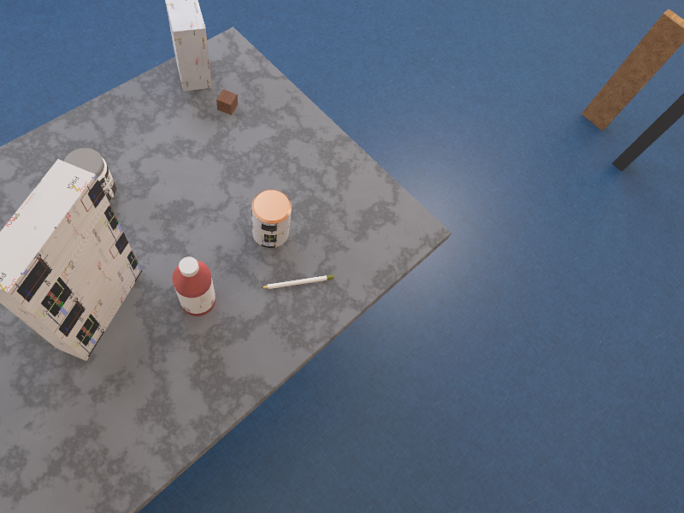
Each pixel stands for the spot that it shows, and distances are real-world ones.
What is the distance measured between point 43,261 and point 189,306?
0.978 feet

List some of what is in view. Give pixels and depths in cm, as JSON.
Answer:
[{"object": "box", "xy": [66, 261], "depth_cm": 73.5}, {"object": "can", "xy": [271, 218], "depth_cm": 97.6}, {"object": "bottle", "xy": [194, 286], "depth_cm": 88.5}]

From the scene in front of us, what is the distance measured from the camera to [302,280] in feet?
3.419

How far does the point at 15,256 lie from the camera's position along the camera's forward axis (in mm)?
657

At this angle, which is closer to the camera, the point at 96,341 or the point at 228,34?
the point at 96,341

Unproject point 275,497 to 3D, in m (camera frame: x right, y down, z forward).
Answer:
(-0.181, 0.659, 1.458)

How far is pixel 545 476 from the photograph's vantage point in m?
1.585

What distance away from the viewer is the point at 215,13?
219.3 centimetres

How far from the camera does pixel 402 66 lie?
2216 millimetres

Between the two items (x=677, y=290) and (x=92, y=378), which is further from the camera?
(x=677, y=290)

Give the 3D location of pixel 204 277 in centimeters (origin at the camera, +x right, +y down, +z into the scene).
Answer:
(-23.0, 3.5, 89.3)

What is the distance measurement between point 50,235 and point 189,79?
0.624 metres

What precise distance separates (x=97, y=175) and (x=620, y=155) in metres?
1.921

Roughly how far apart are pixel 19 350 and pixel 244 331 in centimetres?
38.4

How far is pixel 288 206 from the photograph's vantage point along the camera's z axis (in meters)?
0.992

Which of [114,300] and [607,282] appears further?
[607,282]

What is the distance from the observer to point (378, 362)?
1662mm

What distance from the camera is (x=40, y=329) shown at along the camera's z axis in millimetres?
803
